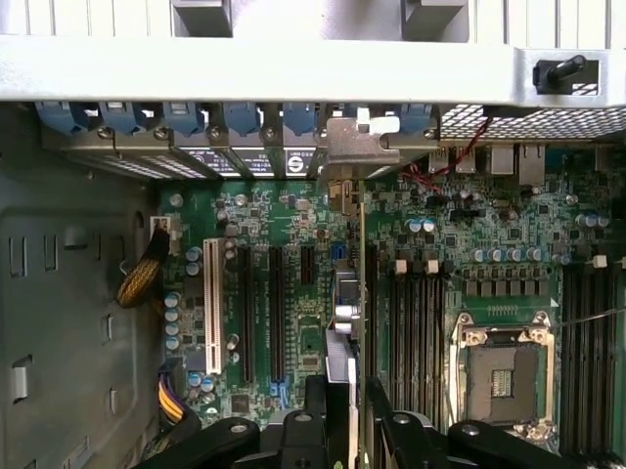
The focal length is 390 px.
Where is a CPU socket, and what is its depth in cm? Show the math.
Location: (499, 376)
Edges: (449, 375), (554, 375)
Size in pixels = 554 − 449 = 105 px
Real size ≈ 7.6 cm
Depth = focal length × real size ÷ size in pixels = 390 × 7.6 ÷ 105 = 28.2 cm
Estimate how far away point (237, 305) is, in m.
0.26
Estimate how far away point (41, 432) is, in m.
0.14
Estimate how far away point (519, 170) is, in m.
0.23
